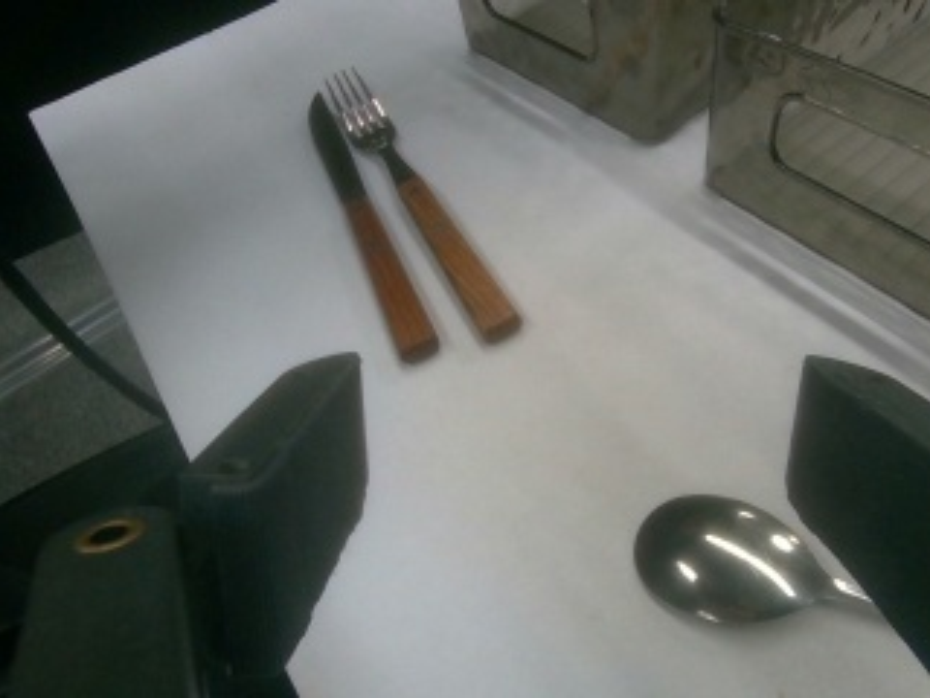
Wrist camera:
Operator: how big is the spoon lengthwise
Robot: 5.5 centimetres
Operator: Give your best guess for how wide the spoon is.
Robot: 3.6 centimetres
